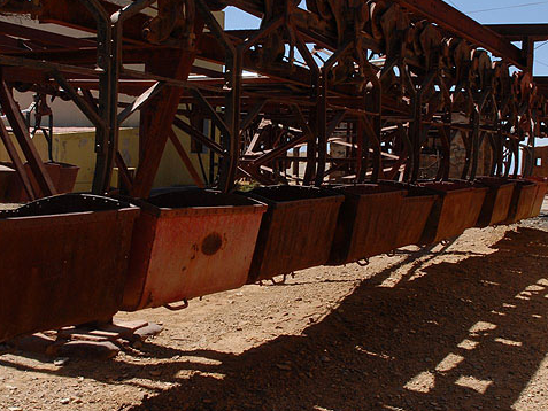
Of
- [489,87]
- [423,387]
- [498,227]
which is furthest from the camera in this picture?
[498,227]

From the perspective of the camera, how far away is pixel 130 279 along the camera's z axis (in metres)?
3.05

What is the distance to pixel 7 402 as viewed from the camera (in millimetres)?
3912

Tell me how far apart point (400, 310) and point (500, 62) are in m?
4.67

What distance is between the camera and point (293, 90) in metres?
5.74

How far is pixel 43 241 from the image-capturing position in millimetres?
2510

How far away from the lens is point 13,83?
19.8ft

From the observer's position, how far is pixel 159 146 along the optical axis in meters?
3.96

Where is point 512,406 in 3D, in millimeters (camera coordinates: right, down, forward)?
(1460, 1238, 4180)

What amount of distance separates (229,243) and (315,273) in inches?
189

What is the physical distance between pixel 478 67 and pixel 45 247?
7.37 m

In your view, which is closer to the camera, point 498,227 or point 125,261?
point 125,261

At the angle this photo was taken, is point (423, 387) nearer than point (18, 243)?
No

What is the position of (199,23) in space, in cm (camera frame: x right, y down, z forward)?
(-49, -119, 431)

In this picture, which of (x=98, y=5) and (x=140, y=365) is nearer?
(x=98, y=5)

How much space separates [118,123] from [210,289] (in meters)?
1.01

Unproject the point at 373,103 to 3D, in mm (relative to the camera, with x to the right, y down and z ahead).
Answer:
(875, -896, 5926)

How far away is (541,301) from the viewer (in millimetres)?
7167

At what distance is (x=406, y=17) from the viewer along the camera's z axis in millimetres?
6591

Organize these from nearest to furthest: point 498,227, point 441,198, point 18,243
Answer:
1. point 18,243
2. point 441,198
3. point 498,227

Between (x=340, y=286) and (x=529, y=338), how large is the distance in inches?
86.7

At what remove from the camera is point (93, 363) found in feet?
15.3

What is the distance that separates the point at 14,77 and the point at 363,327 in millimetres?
3546
